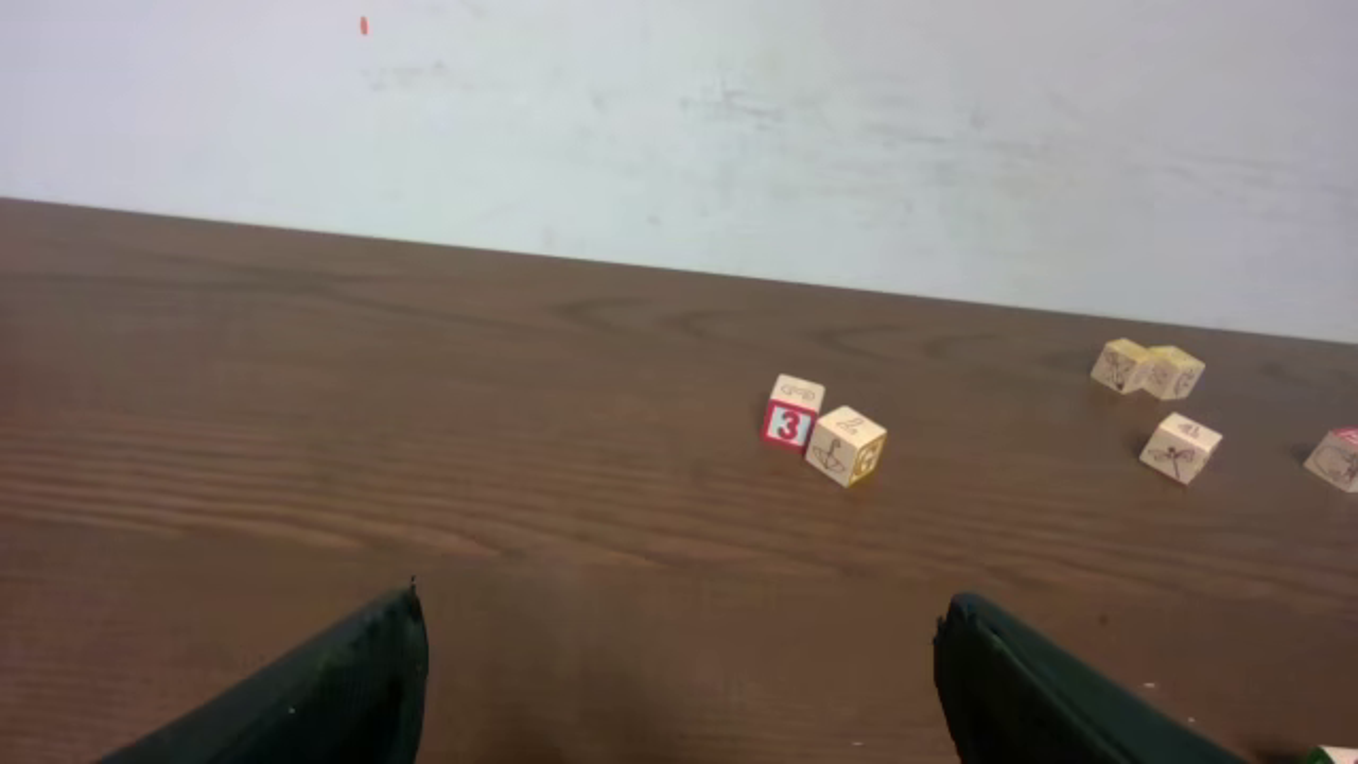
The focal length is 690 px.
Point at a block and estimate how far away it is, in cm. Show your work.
Position in the image: (845, 436)
Endpoints: (828, 474), (864, 416)
Size in pixels = √((864 - 828)² + (474 - 416)²) = 68 px
Actual size ≈ 3.8 cm
Depth = focal length × actual size / size in pixels = 690 × 3.8 / 68 = 38.6 cm
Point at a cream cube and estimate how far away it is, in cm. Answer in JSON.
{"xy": [1176, 370], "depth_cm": 50.8}
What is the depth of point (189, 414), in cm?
36.9
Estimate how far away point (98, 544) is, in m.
0.291
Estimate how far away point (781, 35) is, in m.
0.512
